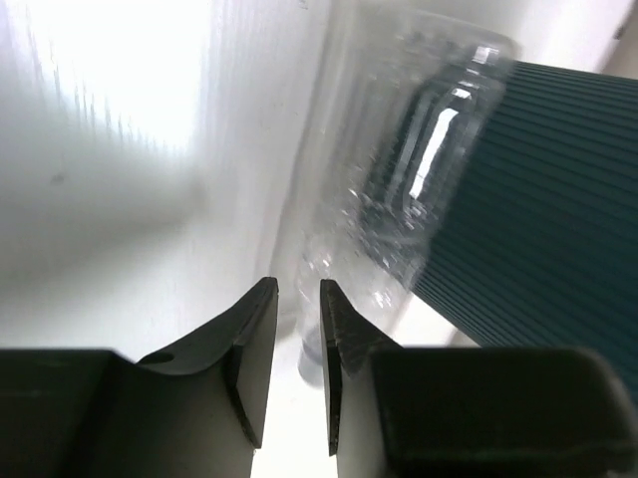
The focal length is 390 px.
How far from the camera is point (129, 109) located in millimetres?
120

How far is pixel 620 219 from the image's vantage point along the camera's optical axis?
0.507ft

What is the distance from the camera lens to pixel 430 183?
0.683 ft

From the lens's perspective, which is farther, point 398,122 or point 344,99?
point 398,122

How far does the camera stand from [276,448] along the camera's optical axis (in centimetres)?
37.2

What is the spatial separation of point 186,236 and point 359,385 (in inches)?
5.21

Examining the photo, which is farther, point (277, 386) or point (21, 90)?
point (277, 386)

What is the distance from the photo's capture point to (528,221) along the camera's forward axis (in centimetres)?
17.4

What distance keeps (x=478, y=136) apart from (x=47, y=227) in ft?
0.624

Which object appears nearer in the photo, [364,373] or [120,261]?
[364,373]

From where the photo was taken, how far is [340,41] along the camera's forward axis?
166 millimetres

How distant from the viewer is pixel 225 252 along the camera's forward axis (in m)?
0.183

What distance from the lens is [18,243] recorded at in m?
0.117

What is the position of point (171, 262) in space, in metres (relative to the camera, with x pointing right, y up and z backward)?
(-0.058, -0.008, -0.163)

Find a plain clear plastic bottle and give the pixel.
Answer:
(399, 189)

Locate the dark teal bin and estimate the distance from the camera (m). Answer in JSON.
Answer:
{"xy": [538, 219], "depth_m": 0.172}

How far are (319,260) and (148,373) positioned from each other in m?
0.196

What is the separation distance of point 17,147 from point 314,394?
0.320 meters

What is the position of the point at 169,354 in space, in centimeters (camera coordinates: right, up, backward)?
(-2.8, -2.2, -7.7)
